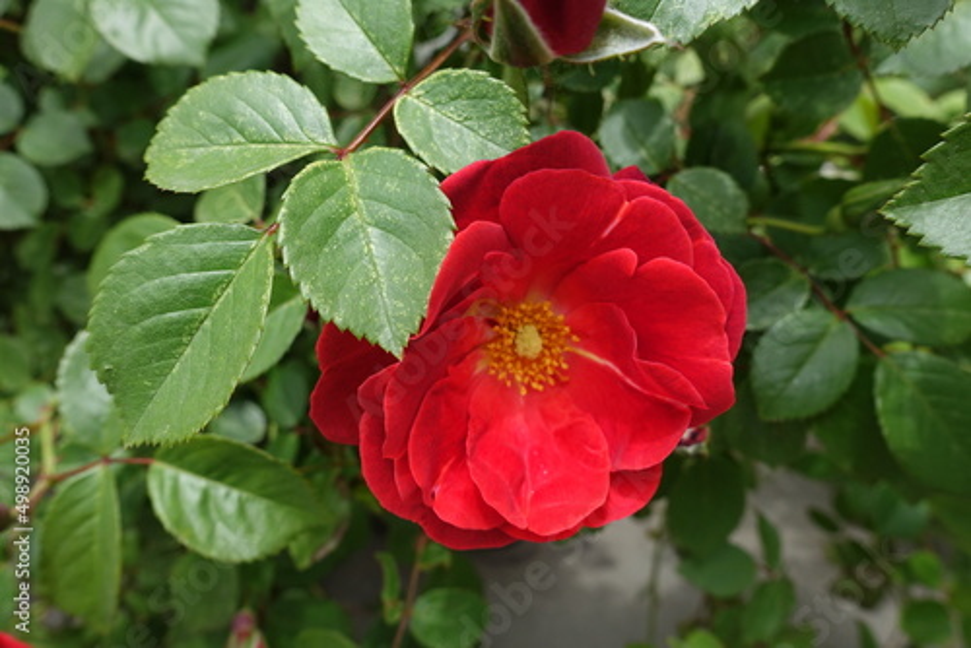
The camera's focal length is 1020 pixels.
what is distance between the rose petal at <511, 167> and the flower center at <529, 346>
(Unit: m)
Roughly 0.044 metres in a straight line.
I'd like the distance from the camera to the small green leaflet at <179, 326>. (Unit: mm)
About 161 millimetres.
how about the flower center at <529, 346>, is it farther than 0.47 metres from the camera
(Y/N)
N
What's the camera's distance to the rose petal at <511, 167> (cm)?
That's 15.3 centimetres.
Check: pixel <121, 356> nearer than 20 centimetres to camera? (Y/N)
Y
